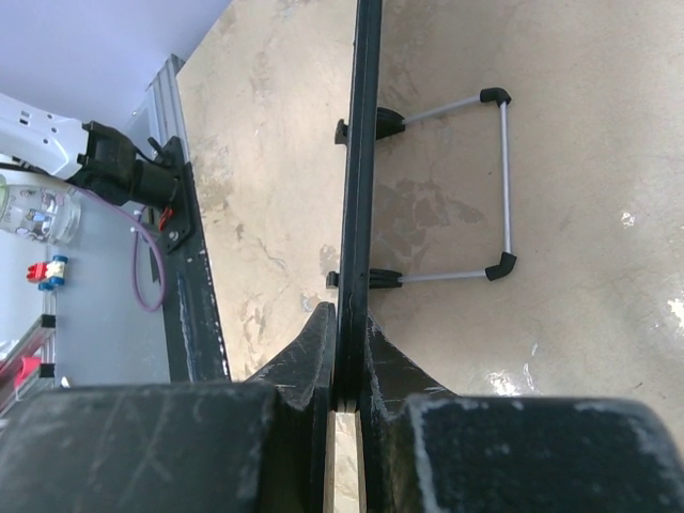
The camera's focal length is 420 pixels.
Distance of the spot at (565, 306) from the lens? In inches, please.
11.2 inches
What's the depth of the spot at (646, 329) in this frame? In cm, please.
25.3 centimeters
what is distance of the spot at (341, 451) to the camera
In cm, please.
37.4 centimeters
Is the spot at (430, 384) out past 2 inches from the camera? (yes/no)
yes
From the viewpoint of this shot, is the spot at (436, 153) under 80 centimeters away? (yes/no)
yes
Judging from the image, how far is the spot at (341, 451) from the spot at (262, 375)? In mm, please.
322 millimeters
